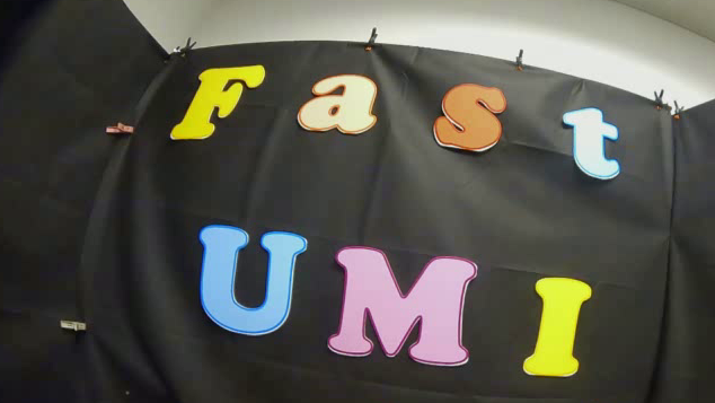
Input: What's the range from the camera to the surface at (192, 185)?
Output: 105.1 centimeters
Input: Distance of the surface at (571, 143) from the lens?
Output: 94.9 centimeters
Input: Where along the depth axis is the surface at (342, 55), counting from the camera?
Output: 117.7 centimeters
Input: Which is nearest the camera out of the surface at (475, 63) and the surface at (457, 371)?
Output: the surface at (457, 371)
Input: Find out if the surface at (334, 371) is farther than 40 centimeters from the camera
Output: yes
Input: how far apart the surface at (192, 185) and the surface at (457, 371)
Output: 97.5 centimeters
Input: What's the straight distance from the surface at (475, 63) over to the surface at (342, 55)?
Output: 45.4 centimeters
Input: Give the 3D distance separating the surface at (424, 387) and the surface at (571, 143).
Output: 91.0 centimeters
